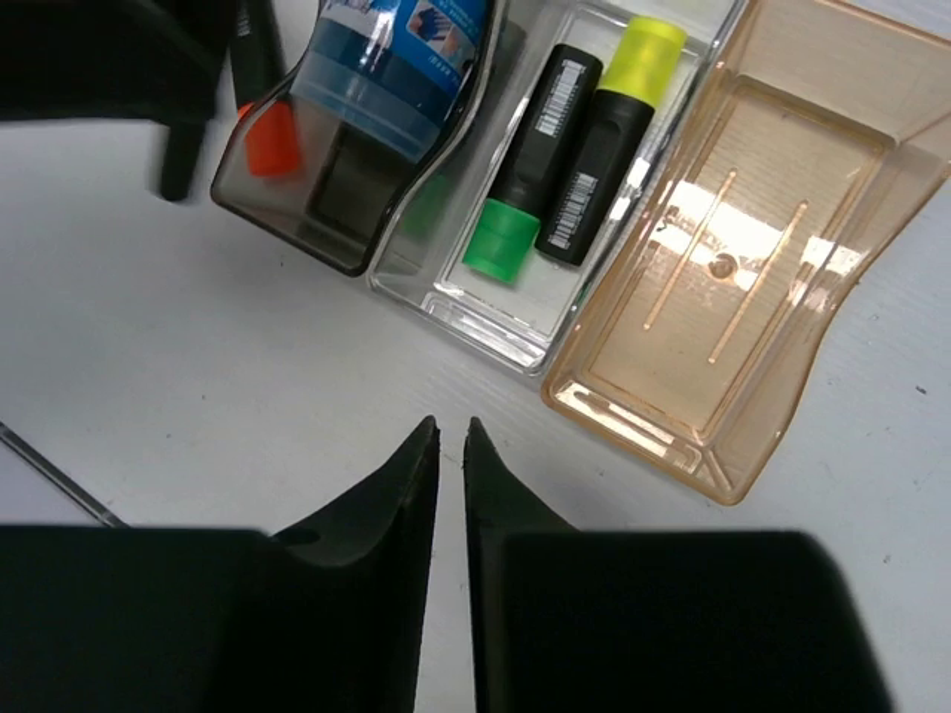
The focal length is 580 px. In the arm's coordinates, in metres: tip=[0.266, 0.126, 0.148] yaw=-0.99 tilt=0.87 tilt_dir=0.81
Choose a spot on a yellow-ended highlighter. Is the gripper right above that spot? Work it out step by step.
Yellow-ended highlighter: pixel (632, 88)
Going straight down, the gripper lands at: (536, 386)
Error right in the image ≈ 0.043 m
Error up in the image ≈ 0.127 m
Image right, in the arm's axes = (cos(yaw), sin(yaw)) = (cos(-0.99), sin(-0.99)) = (0.549, -0.836)
Image up, in the arm's axes = (-sin(yaw), cos(yaw)) = (0.836, 0.549)
Move = error right * image right + error up * image up = 0.043 * (0.549, -0.836) + 0.127 * (0.836, 0.549) = (0.130, 0.034) m
Target = tip + move = (0.266, 0.126) + (0.130, 0.034) = (0.396, 0.160) m
Length of the move = sqrt(0.130^2 + 0.034^2) = 0.134 m
Lined up (within 0.02 m)? 0.134 >= 0.02, so no
